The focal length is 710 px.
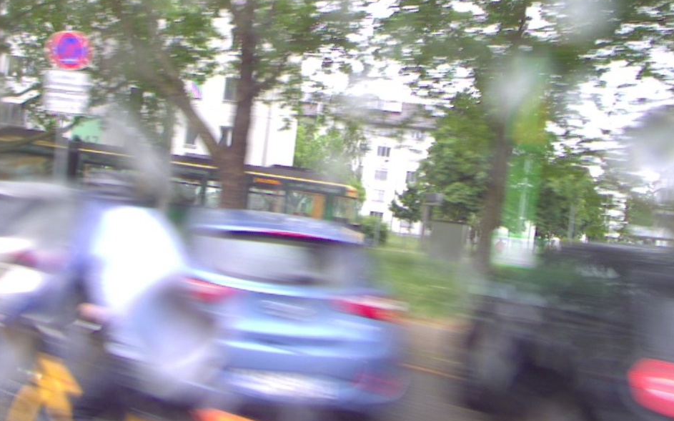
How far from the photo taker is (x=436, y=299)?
11375 millimetres

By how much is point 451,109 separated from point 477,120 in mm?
1953

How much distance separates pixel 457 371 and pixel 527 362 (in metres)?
1.45

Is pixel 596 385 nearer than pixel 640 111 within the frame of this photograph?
Yes

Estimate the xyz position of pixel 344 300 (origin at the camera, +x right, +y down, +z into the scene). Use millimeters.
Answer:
(40, 569, 4629)

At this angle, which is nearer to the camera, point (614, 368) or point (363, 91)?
point (614, 368)

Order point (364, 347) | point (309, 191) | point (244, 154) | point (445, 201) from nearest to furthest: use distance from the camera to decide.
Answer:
point (364, 347) → point (244, 154) → point (309, 191) → point (445, 201)

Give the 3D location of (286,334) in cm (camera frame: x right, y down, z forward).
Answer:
(-33, 77, 449)

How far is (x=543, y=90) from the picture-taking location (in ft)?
26.1

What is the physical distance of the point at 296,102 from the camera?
26.4 m

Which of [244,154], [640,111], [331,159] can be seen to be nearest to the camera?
[244,154]

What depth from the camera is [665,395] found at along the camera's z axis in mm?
3452

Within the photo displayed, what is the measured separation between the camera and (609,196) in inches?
873

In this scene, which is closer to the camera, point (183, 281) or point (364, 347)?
point (183, 281)

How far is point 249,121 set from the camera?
17.0m

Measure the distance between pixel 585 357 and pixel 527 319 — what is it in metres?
0.87

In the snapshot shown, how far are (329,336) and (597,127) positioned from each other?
1957 centimetres

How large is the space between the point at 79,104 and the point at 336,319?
7.97 meters

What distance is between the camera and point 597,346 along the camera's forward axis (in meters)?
4.06

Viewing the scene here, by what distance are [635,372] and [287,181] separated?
88.3ft

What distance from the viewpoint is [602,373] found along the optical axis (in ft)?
12.5

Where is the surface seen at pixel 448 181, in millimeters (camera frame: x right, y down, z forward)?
(6941, -1736, 45052)

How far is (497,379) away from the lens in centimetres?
540
